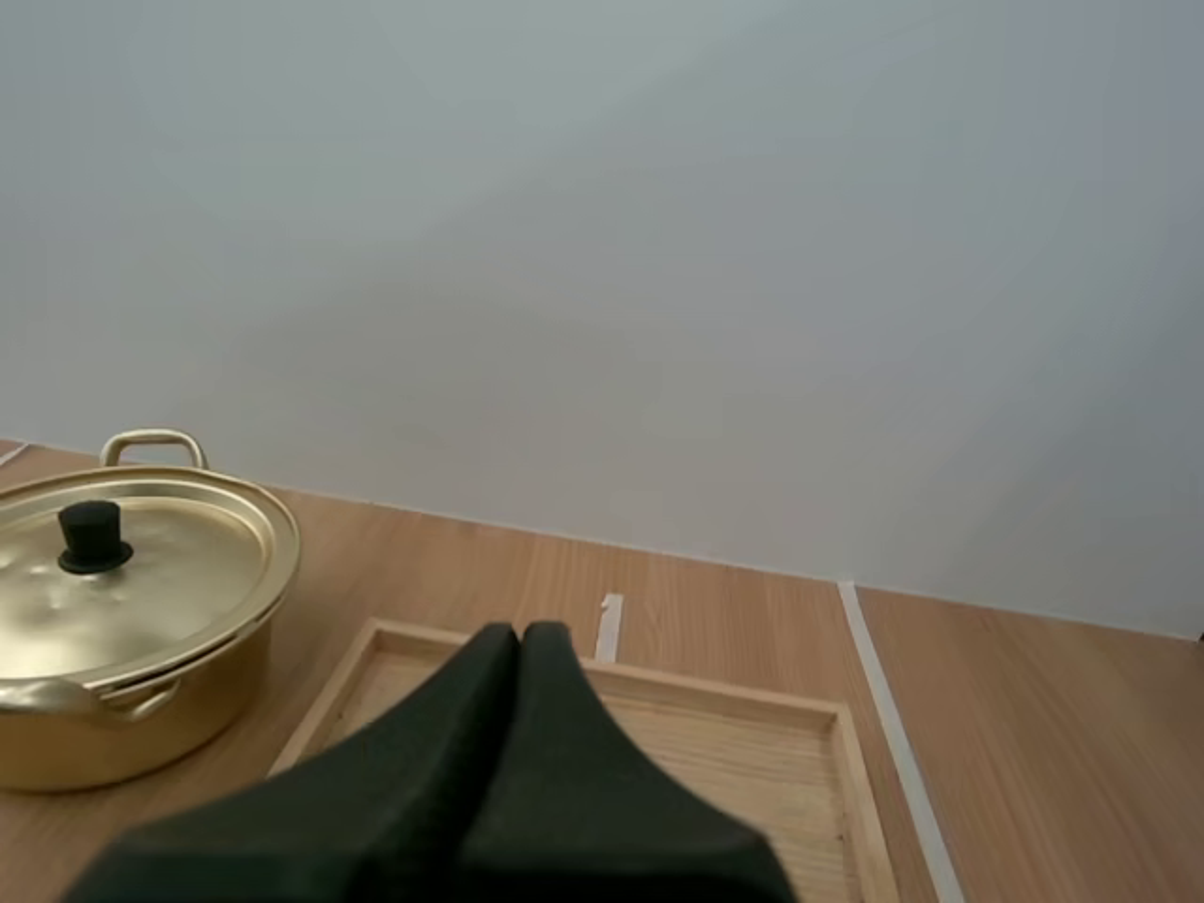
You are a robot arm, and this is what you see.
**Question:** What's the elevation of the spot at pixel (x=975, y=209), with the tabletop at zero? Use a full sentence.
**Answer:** Relative to the tabletop, the height of the spot at pixel (x=975, y=209) is 26.2 centimetres.

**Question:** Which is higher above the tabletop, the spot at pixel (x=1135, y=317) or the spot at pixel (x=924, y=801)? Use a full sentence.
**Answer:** Of the spot at pixel (x=1135, y=317) and the spot at pixel (x=924, y=801), the spot at pixel (x=1135, y=317) is higher.

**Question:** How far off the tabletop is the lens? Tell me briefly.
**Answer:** The camera is 29.1 centimetres above the tabletop.

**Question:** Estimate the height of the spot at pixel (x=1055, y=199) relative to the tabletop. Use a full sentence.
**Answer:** Relative to the tabletop, the height of the spot at pixel (x=1055, y=199) is 27.3 centimetres.

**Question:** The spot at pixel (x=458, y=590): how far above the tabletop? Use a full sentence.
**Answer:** Measured up from the tabletop, the spot at pixel (x=458, y=590) is at 0.0 centimetres.

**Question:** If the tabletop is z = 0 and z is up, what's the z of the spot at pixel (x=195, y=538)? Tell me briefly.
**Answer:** The spot at pixel (x=195, y=538) is 7.4 centimetres above the tabletop.

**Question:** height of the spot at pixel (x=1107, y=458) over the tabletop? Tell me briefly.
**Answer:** The spot at pixel (x=1107, y=458) is 12.6 centimetres above the tabletop.

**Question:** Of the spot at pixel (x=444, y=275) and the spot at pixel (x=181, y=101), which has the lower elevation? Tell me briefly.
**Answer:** The one that's lower is the spot at pixel (x=444, y=275).

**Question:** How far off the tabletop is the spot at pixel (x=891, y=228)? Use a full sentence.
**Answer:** Measured up from the tabletop, the spot at pixel (x=891, y=228) is at 24.5 centimetres.

